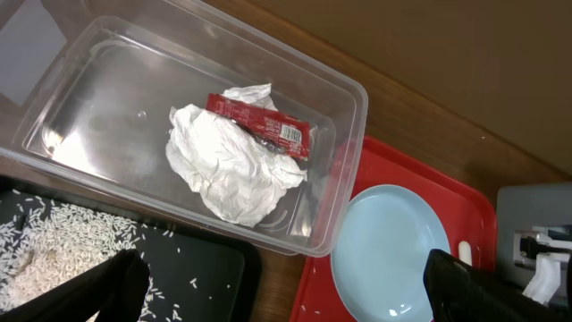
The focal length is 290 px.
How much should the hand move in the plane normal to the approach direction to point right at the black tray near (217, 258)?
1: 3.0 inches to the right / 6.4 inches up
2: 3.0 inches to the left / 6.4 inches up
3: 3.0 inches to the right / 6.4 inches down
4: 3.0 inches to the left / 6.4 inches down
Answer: 4
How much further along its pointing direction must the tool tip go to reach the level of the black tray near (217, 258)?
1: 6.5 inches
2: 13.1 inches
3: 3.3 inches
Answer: 1
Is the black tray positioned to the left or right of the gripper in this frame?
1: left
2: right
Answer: 1
